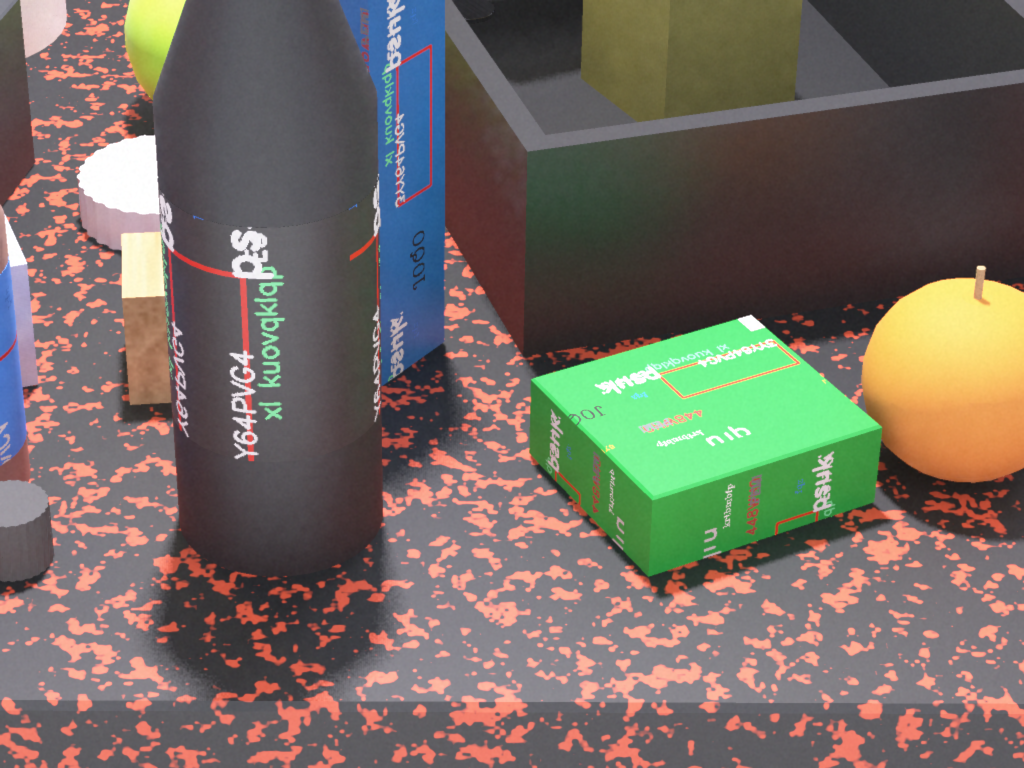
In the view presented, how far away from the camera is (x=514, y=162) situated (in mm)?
852

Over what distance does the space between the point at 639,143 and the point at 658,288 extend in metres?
0.055

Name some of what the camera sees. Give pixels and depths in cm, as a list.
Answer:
- box (702, 443): 78.7 cm

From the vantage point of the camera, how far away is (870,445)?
0.798 m

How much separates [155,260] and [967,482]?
0.260 m

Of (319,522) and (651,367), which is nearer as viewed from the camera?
(319,522)

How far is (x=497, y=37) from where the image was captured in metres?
1.066

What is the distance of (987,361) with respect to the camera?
0.786 m

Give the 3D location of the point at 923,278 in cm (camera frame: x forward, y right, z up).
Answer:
(91.1, 13.8, 3.5)

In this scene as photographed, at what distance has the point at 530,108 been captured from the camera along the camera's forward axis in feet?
3.333

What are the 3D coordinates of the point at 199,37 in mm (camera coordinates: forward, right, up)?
(701, -81, 89)

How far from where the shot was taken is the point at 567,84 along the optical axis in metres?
1.033

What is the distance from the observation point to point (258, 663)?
74.5 cm

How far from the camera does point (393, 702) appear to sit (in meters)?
0.732

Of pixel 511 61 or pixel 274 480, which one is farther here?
pixel 511 61

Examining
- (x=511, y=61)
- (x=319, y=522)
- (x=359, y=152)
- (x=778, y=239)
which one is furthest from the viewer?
(x=511, y=61)

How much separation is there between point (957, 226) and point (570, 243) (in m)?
0.137

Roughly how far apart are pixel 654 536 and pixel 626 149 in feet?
0.455
